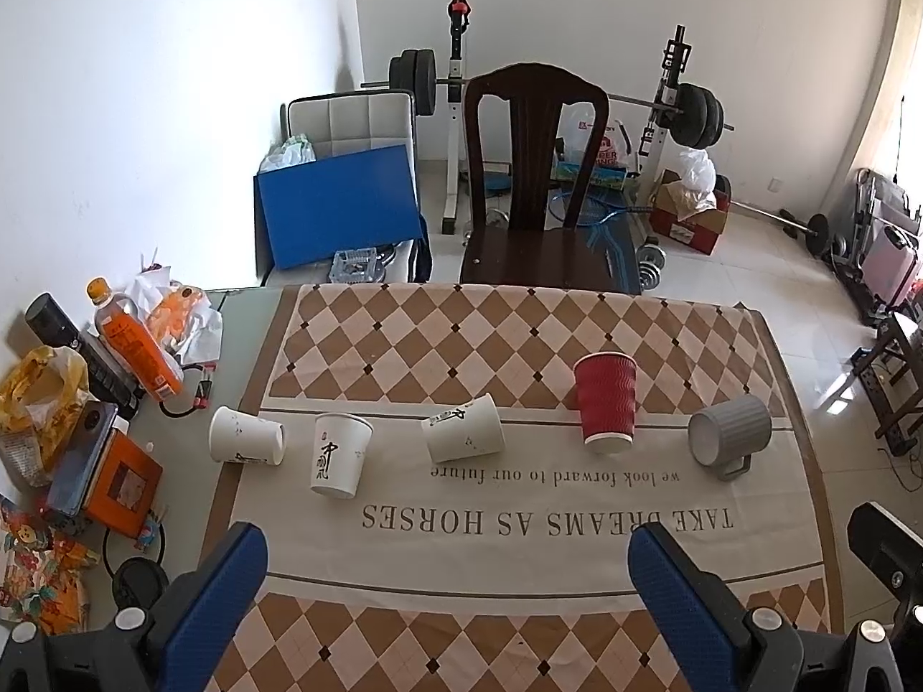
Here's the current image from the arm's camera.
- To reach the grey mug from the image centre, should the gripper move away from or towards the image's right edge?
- towards
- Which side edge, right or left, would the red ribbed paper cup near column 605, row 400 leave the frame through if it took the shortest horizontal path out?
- right
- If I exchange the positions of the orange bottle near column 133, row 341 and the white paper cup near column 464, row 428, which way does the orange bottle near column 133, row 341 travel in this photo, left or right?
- right
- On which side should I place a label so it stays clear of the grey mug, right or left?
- left
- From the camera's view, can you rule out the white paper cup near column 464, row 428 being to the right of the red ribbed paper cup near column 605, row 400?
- yes
